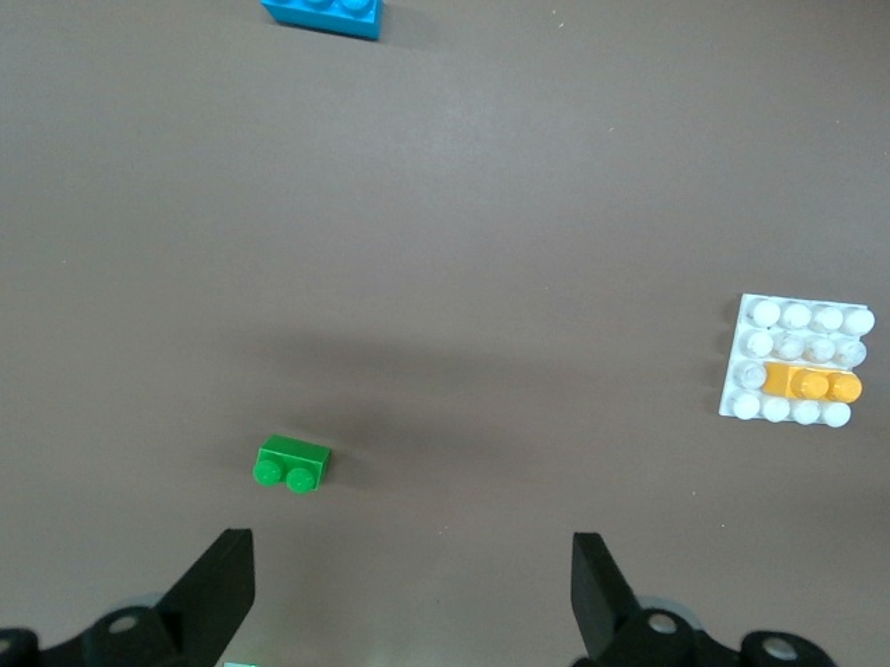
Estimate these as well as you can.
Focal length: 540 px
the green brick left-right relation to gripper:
Left.
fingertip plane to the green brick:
348 mm.
